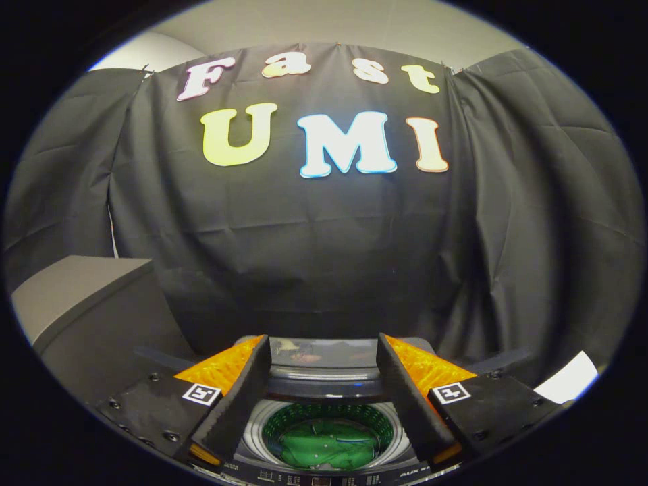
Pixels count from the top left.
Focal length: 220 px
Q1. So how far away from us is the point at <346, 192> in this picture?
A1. It's roughly 79.9 centimeters from the lens.

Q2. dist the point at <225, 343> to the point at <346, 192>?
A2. roughly 95.0 centimeters

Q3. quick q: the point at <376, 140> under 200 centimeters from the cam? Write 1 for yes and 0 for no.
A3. 1

